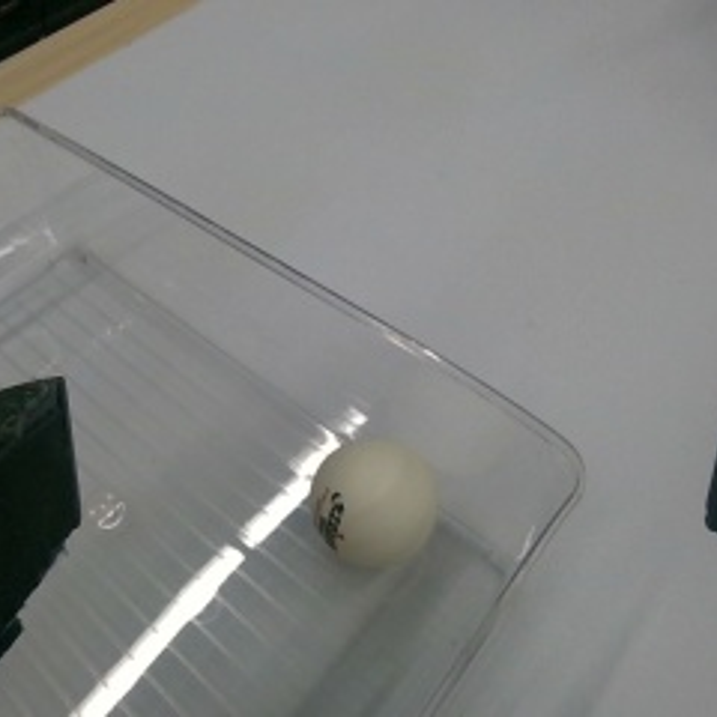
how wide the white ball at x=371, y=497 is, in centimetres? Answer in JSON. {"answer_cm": 3.8}
